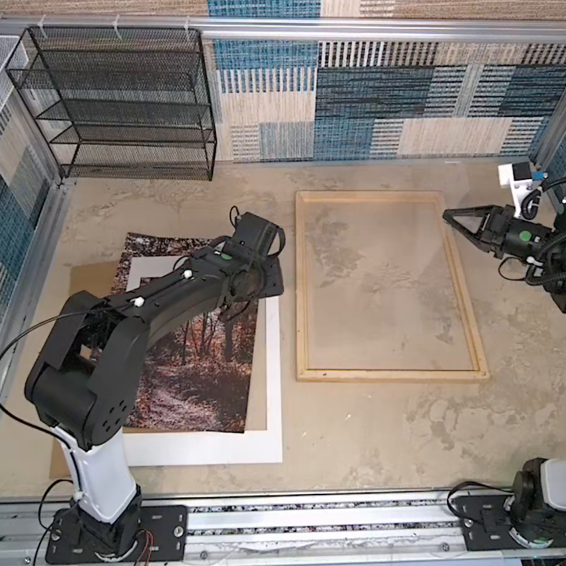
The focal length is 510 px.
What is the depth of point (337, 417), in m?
0.860
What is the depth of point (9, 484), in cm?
79.9
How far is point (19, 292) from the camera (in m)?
1.076
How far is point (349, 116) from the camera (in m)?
1.180
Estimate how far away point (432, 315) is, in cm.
97.9
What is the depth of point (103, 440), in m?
0.500
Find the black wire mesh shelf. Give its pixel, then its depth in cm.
(113, 103), 112.7 cm
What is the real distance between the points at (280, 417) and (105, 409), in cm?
44.2
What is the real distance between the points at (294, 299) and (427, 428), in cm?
32.1
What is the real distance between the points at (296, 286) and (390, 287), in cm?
19.3
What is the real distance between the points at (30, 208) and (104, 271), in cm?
27.5
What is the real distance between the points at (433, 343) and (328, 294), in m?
0.223
